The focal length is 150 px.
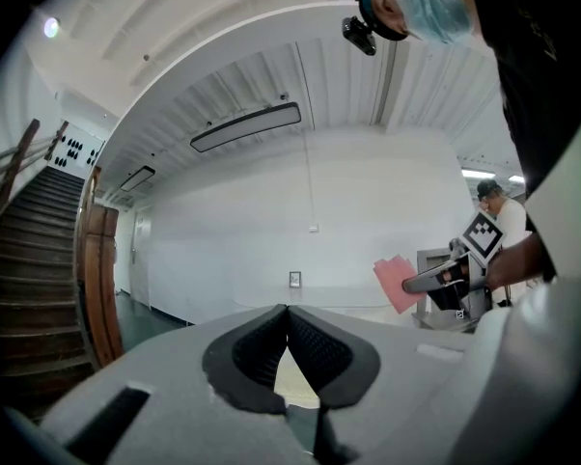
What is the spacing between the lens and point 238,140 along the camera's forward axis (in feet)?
5.751

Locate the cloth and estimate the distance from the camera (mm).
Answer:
(396, 284), 235 mm

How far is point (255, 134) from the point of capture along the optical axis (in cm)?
169.8

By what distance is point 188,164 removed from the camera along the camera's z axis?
6.748 feet

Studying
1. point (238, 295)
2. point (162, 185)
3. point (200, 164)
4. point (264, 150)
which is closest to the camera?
point (238, 295)

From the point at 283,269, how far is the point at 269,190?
2.996ft

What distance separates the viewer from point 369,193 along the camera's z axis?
1381 millimetres

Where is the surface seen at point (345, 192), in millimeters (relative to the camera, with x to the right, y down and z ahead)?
(569, -419, 1444)

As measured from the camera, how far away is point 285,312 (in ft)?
0.333

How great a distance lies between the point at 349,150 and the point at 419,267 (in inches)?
57.17

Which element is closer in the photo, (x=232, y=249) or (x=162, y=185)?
(x=232, y=249)

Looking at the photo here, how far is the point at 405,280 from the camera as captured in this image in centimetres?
22.5

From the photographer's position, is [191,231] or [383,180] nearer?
[383,180]

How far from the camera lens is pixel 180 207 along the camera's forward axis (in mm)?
2022

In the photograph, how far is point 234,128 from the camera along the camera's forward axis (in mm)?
1164

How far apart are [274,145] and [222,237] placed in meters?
1.390

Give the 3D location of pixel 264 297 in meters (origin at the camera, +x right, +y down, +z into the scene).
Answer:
(-0.269, 0.694, 1.449)

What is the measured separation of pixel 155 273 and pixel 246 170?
2423 mm
